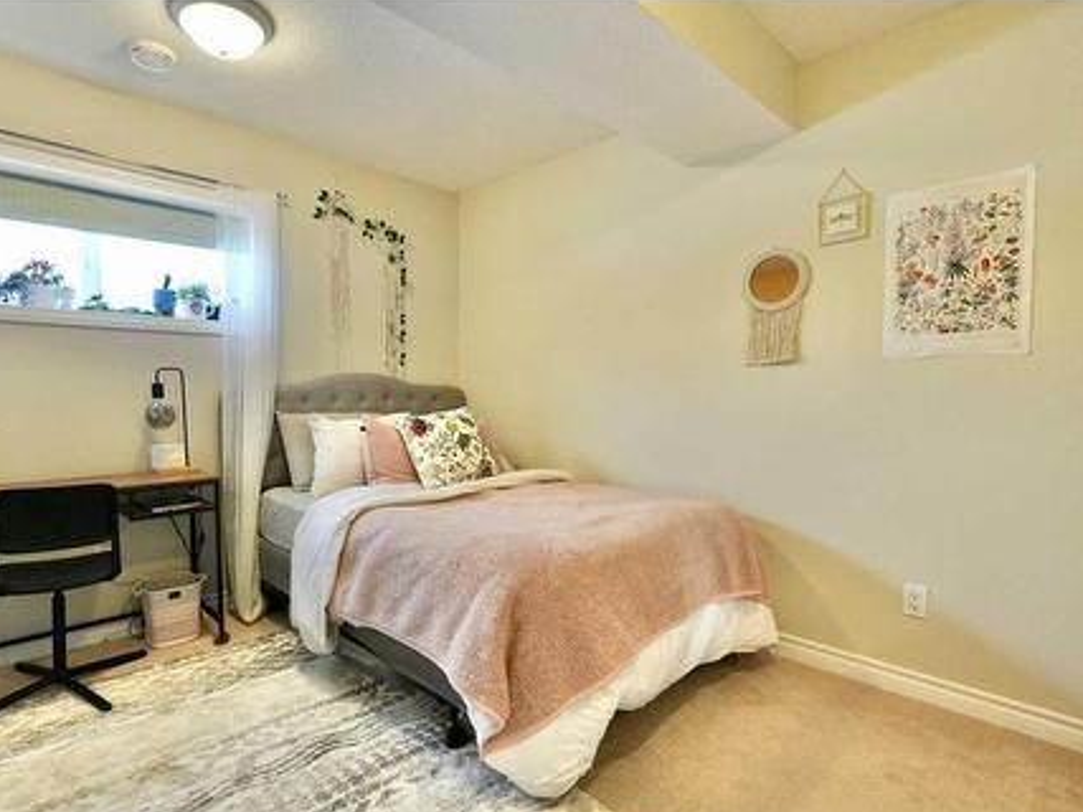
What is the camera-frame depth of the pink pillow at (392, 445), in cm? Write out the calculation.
Edge pixels: (390, 414), (390, 483)
Actual size parallel to the image plane ≈ 32.9 cm
Apparent size = 483 − 414 = 69 px
Focal length ≈ 590 px
Distance = focal length × actual size ÷ apparent size = 590 × 32.9 ÷ 69 = 281.3 cm
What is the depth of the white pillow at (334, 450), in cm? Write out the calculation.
Edge pixels: (333, 415), (333, 492)
Actual size parallel to the image plane ≈ 37.8 cm
Apparent size = 492 − 415 = 77 px
Distance = focal length × actual size ÷ apparent size = 590 × 37.8 ÷ 77 = 289.6 cm
